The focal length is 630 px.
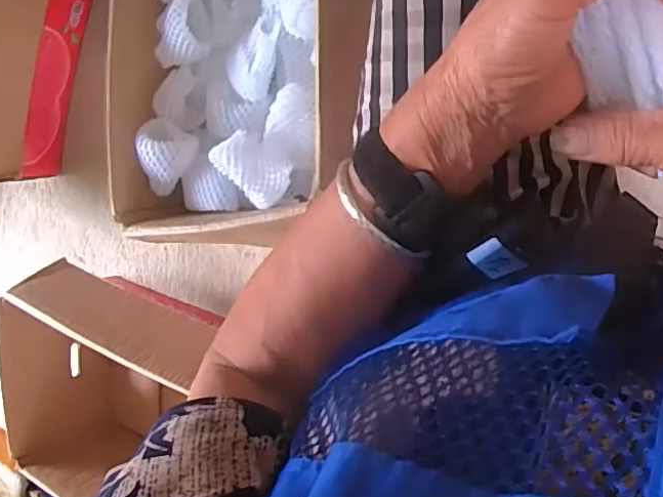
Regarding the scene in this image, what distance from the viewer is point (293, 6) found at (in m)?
0.612

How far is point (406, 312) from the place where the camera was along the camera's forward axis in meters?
0.363

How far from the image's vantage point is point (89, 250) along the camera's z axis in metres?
1.050

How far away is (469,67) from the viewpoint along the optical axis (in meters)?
0.241

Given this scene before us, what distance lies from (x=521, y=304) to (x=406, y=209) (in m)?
0.067

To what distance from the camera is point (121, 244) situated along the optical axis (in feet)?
3.350

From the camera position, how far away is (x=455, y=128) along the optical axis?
0.856 ft

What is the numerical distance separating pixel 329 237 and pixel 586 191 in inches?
7.60

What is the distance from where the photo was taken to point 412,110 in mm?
266

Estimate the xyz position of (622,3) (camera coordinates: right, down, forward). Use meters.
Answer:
(0.116, -0.103, 0.227)

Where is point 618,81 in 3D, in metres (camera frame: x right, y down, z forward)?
(0.126, -0.076, 0.253)

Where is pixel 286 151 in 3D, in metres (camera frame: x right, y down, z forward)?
(-0.052, -0.105, 0.697)

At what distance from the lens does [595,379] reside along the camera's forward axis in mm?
191

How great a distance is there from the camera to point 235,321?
1.108 feet
